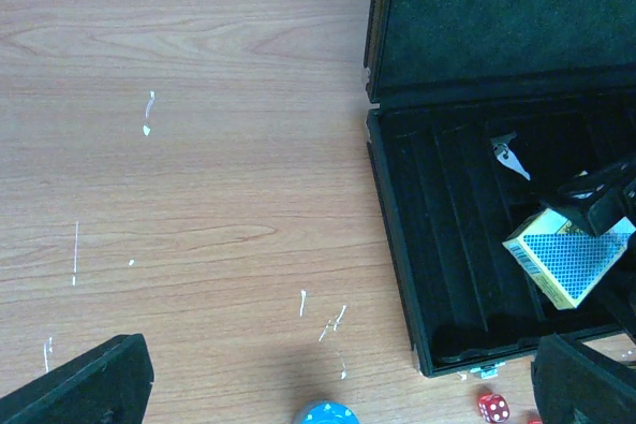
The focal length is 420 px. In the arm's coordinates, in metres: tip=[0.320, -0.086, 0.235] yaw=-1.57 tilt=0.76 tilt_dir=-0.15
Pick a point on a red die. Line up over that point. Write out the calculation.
Red die: at (494, 408)
Where the gripper would land: (299, 349)
Offset right in the image ≈ 0.139 m
Offset up in the image ≈ -0.040 m
Image right, in the arm's axes = (cos(yaw), sin(yaw)) = (cos(-1.57), sin(-1.57)) = (0.001, -1.000)
Image up, in the arm's axes = (-sin(yaw), cos(yaw)) = (1.000, 0.001)
Move = offset right · image right + offset up · image up = 0.139 · (0.001, -1.000) + (-0.040) · (1.000, 0.001) = (-0.040, -0.139) m
Goal = tip + move = (0.320, -0.086) + (-0.040, -0.139) = (0.280, -0.225) m
Distance to move = √((-0.040)² + (-0.139)²) = 0.145 m
Already lined up (within 0.02 m)? 0.145 ≥ 0.02, so no
